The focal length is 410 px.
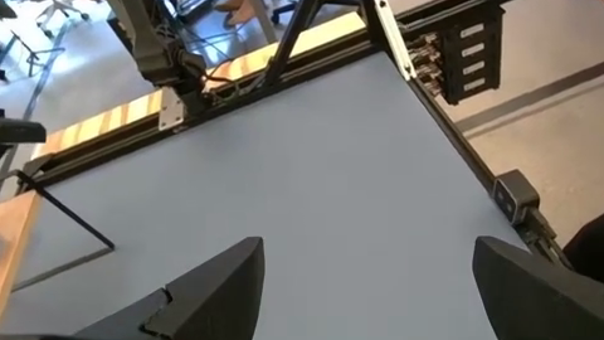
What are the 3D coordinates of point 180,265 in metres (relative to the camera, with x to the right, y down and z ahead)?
(-0.169, 0.134, 0.579)

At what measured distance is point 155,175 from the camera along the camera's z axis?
2.436ft

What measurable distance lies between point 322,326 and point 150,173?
0.46 meters

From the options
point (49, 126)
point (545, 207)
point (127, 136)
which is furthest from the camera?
point (49, 126)

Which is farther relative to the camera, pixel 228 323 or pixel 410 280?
pixel 410 280

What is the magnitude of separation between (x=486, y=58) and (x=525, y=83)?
1214 mm

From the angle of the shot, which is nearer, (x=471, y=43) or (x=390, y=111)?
(x=390, y=111)

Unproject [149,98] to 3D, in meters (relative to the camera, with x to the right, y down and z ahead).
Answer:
(-0.339, -0.158, 0.939)

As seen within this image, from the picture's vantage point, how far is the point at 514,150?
1.58 m

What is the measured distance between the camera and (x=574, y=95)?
1672mm

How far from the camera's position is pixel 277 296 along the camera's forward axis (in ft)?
1.61

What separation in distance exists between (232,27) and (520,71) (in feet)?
6.73

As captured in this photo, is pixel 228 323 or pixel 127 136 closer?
pixel 228 323

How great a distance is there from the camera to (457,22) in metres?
0.75

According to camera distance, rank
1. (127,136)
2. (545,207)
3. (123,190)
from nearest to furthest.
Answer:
(123,190)
(127,136)
(545,207)

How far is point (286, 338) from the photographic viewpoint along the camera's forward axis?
0.45m

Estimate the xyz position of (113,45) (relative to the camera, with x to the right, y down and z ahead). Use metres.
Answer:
(-1.673, -1.105, 3.784)

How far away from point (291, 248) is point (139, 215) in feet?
0.97

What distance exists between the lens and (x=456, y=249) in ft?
1.48

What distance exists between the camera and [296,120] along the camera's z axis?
0.71m

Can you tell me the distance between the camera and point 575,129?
155.3 cm

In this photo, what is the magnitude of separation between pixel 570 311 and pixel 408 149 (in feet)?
1.74

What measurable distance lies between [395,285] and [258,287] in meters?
0.38
